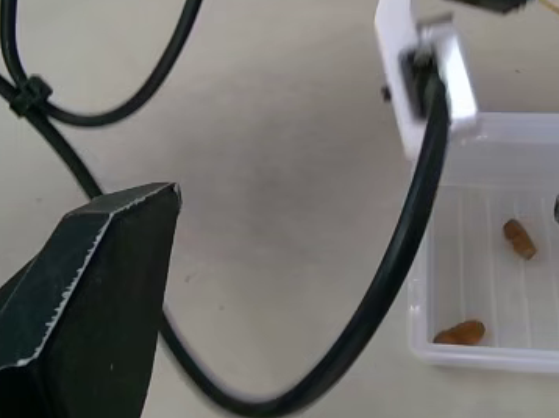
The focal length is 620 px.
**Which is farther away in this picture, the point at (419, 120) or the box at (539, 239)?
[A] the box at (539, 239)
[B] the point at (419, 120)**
A

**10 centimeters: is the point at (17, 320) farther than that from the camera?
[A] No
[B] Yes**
A

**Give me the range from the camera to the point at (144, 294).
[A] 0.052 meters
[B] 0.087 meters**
B

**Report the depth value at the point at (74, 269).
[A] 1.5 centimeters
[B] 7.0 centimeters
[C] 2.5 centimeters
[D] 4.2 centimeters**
B

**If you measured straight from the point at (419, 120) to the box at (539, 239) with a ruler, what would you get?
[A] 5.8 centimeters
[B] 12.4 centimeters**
B

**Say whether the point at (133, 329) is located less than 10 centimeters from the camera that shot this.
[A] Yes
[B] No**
A

